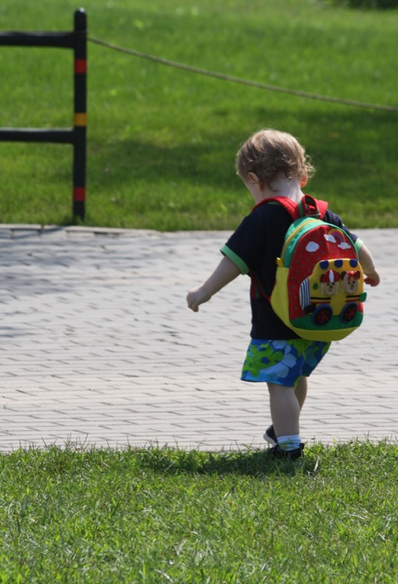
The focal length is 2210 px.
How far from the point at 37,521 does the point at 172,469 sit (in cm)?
137

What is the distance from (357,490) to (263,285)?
1.18 metres

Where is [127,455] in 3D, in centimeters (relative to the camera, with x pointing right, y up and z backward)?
(-29, -66, -887)

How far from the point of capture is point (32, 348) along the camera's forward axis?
1255 cm

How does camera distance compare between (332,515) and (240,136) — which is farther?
(240,136)

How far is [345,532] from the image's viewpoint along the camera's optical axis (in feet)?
24.0

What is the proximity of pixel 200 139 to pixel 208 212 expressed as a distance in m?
7.64

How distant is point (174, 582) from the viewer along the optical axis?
6.44m

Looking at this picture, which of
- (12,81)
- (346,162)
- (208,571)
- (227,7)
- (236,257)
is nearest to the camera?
(208,571)

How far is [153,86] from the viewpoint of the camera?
117 feet

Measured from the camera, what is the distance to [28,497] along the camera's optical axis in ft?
25.8

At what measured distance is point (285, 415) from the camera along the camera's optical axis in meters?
8.94

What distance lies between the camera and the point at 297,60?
41.5 metres

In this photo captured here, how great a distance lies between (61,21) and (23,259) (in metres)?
28.7

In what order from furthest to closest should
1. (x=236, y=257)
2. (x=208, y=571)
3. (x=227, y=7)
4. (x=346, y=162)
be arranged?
(x=227, y=7) → (x=346, y=162) → (x=236, y=257) → (x=208, y=571)

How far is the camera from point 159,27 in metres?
46.4

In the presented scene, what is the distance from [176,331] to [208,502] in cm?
559

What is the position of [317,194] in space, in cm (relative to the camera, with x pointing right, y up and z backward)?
(125, 103, -2325)

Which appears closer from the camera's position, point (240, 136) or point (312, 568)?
point (312, 568)

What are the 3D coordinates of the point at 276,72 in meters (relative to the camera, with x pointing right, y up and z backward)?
(1.37, 3.88, -38.91)

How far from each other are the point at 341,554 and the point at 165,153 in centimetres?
2042

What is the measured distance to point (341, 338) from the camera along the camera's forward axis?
8.86 meters

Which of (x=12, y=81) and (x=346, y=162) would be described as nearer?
(x=346, y=162)
